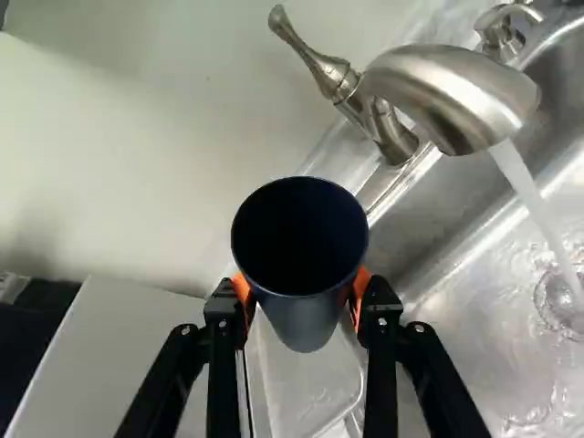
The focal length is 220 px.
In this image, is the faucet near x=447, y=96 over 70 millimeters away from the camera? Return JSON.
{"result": true}

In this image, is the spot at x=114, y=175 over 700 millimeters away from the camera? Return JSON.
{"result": false}

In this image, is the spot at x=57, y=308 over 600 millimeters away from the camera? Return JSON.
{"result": false}

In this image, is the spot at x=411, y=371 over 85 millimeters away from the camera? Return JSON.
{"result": true}

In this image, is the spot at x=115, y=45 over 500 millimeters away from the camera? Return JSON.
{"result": false}

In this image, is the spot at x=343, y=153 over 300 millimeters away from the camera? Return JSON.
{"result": true}

